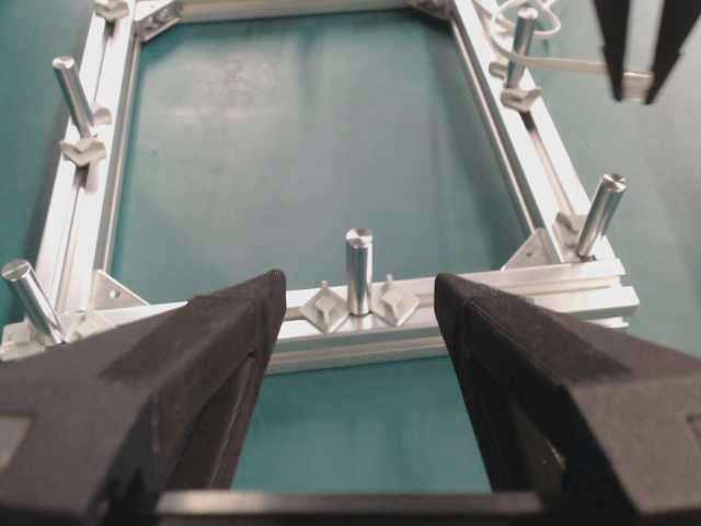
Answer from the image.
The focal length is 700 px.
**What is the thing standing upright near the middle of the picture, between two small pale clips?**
A shiny metal pin

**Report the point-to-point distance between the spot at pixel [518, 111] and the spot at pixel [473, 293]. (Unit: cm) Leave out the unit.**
34.9

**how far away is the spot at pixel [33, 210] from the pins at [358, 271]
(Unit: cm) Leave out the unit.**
23.4

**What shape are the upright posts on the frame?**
Cylindrical

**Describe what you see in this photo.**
A silvery metal frame lies on a teal surface, with several shiny upright pins fixed along its sides and small pale clips beside them. Two dark gripper fingers reach in from the bottom of the picture. At the top right, there is a blurry dark object and a pale cable.

